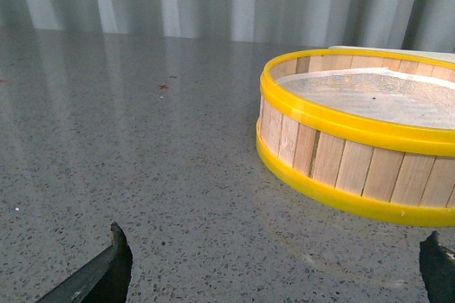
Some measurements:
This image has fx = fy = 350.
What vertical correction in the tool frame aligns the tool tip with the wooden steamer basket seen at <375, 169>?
For the arm to point straight at the wooden steamer basket seen at <375, 169>, its up/down shift in the gripper frame is 3 centimetres down.
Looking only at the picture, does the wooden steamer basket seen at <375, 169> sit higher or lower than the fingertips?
In the picture, the wooden steamer basket seen at <375, 169> appears higher than the fingertips.
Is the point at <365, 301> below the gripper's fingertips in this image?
Yes.
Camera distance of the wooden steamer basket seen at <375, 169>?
The camera is 22 centimetres from the wooden steamer basket seen at <375, 169>.
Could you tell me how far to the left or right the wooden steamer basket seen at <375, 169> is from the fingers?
Roughly 8 centimetres right for the wooden steamer basket seen at <375, 169>.
